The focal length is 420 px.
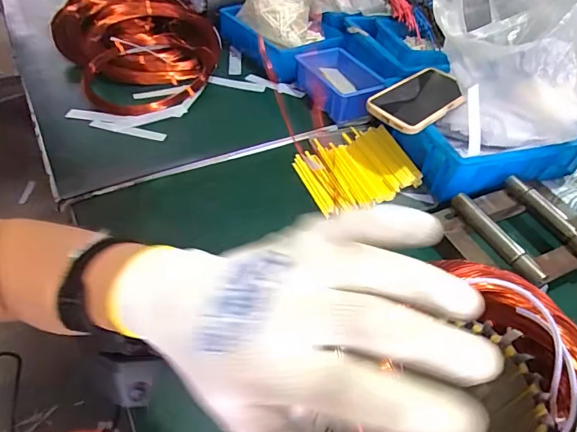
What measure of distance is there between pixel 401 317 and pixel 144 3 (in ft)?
2.634

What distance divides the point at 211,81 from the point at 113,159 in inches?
9.75

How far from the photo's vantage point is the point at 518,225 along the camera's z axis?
1.878 feet

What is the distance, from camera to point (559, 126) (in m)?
0.509

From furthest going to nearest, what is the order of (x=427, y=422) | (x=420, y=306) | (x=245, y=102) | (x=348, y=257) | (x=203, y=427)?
(x=245, y=102) → (x=203, y=427) → (x=348, y=257) → (x=420, y=306) → (x=427, y=422)

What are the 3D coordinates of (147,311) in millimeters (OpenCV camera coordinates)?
(-74, 50, 230)

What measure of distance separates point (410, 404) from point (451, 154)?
430mm

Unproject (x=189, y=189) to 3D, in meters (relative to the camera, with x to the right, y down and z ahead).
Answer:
(-0.130, -0.036, 0.563)

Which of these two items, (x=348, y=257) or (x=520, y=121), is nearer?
(x=348, y=257)

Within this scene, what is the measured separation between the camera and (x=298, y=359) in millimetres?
169

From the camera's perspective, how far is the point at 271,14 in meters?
0.720

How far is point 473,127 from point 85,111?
1.773 ft

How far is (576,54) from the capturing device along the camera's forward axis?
466mm

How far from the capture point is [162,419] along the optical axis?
0.366 m

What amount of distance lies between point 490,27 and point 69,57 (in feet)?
2.249

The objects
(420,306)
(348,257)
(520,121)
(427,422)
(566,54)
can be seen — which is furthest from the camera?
(520,121)

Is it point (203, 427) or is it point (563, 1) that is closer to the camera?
point (203, 427)

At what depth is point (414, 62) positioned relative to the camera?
652 millimetres

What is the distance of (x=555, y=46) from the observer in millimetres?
461

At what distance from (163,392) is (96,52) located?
23.88 inches

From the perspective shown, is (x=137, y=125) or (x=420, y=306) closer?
(x=420, y=306)

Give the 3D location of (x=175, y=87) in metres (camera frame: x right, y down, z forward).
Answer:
(-0.184, -0.211, 0.688)

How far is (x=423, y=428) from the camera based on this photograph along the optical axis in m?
0.145
